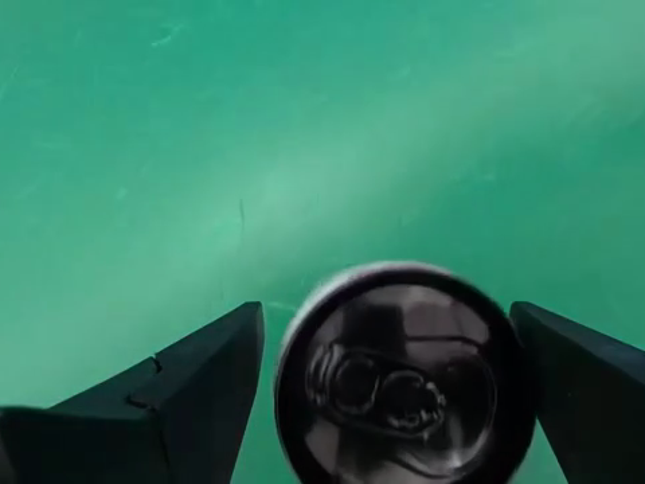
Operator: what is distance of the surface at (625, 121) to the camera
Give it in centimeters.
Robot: About 25.2 centimeters.
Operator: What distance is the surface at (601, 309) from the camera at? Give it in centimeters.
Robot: About 24.7 centimeters.
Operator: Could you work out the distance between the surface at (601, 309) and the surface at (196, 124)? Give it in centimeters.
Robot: About 25.6 centimeters.
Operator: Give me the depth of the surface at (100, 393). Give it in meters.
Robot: About 0.065 meters.
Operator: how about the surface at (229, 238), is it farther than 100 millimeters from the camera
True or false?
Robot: True.
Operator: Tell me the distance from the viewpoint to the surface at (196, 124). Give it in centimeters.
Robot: About 24.3 centimeters.
